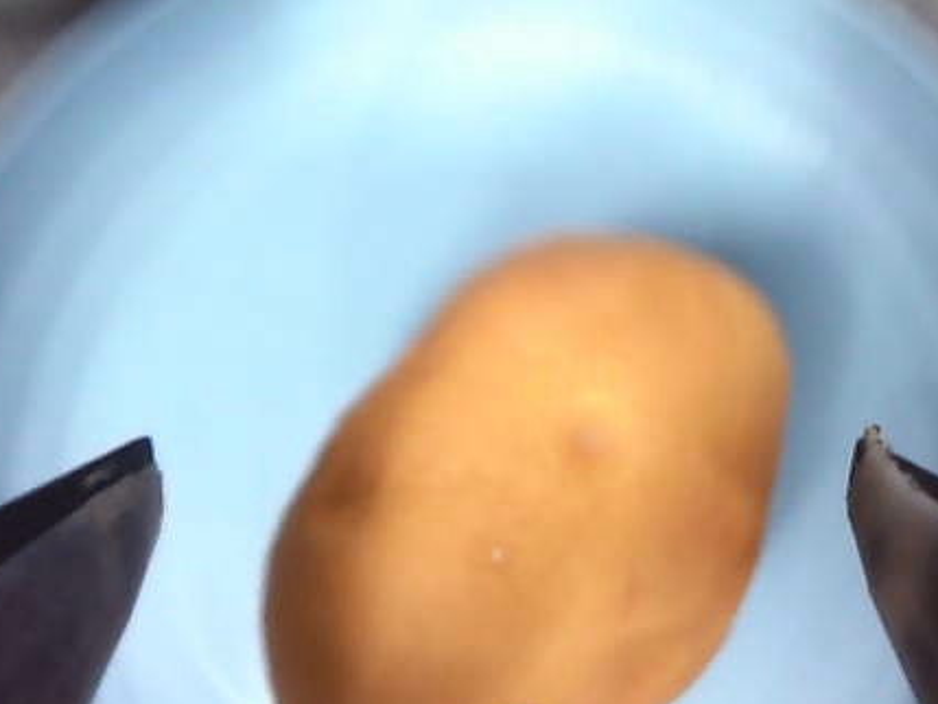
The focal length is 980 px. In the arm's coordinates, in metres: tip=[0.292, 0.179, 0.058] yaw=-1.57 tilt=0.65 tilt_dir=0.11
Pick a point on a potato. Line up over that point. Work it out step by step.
Potato: at (523, 528)
Spot straight below the gripper: (508, 465)
Error right in the picture ≈ 0.003 m
Error up in the picture ≈ -0.008 m
Picture right, in the arm's axes = (cos(yaw), sin(yaw)) = (cos(-1.57), sin(-1.57)) = (0.001, -1.000)
Picture up, in the arm's axes = (-sin(yaw), cos(yaw)) = (1.000, 0.001)
Move = error right × picture right + error up × picture up = 0.003 × (0.001, -1.000) + (-0.008) × (1.000, 0.001) = (-0.008, -0.003) m
Target = tip + move = (0.292, 0.179) + (-0.008, -0.003) = (0.284, 0.176) m
Distance to move = √((-0.008)² + (-0.003)²) = 0.009 m
Already lined up (within 0.02 m)? 0.009 < 0.02, so yes
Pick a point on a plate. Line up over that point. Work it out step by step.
Plate: at (396, 79)
Spot straight below the gripper: (508, 465)
Error right in the picture ≈ -0.024 m
Error up in the picture ≈ 0.075 m
Picture right, in the arm's axes = (cos(yaw), sin(yaw)) = (cos(-1.57), sin(-1.57)) = (0.001, -1.000)
Picture up, in the arm's axes = (-sin(yaw), cos(yaw)) = (1.000, 0.001)
Move = error right × picture right + error up × picture up = -0.024 × (0.001, -1.000) + 0.075 × (1.000, 0.001) = (0.075, 0.024) m
Target = tip + move = (0.292, 0.179) + (0.075, 0.024) = (0.367, 0.203) m
Distance to move = √(0.075² + 0.024²) = 0.079 m
Already lined up (within 0.02 m)? 0.079 ≥ 0.02, so no
